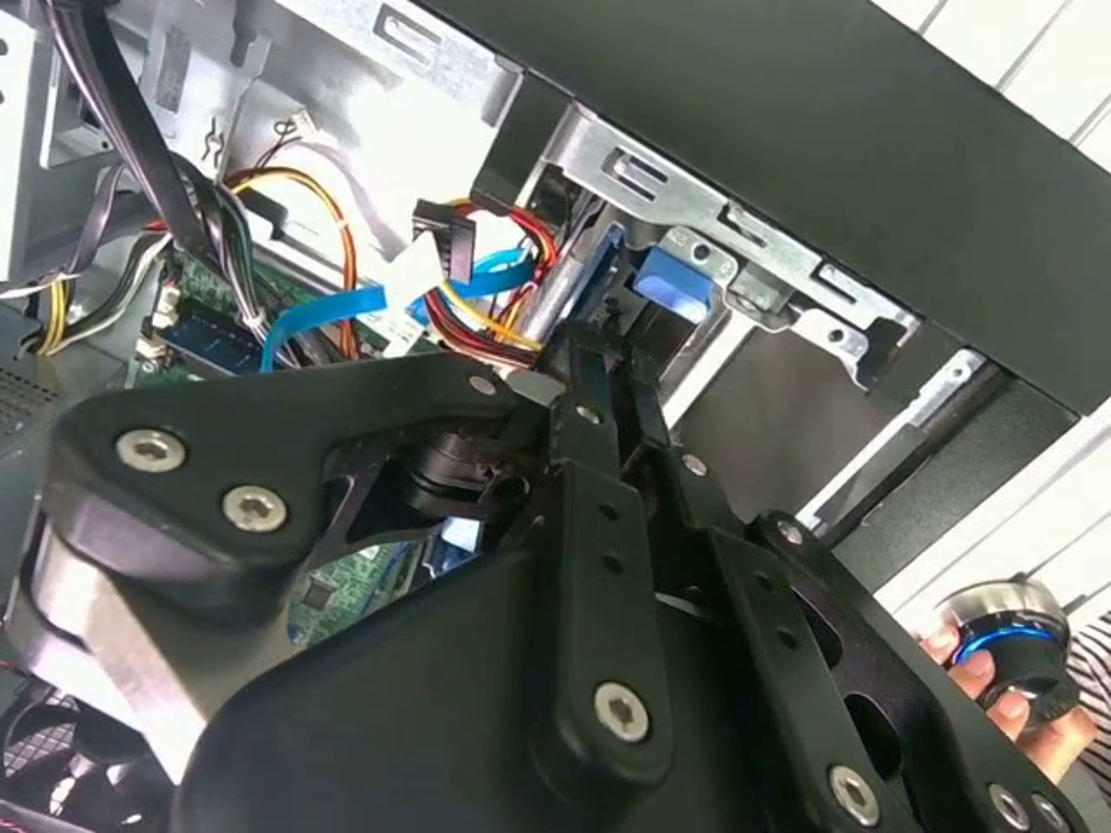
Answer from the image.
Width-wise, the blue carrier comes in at 11 mm.
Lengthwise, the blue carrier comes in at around 17 mm.
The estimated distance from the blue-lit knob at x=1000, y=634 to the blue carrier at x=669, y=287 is 347 mm.
